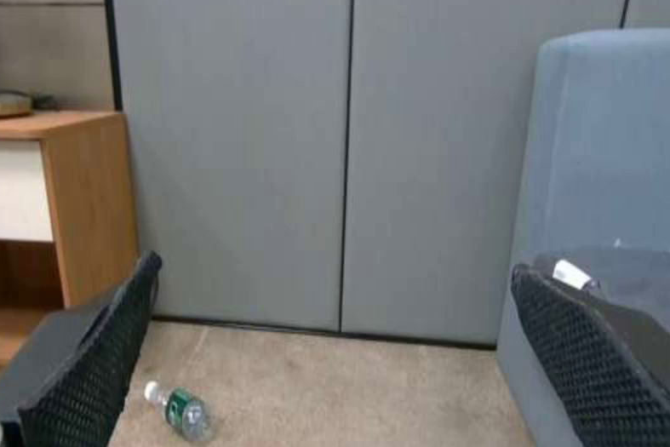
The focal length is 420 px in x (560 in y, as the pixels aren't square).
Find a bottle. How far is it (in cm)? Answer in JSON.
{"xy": [181, 411], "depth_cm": 75.1}
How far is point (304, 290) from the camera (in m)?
1.06
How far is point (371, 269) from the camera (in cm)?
102.2
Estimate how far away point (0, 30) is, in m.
0.96
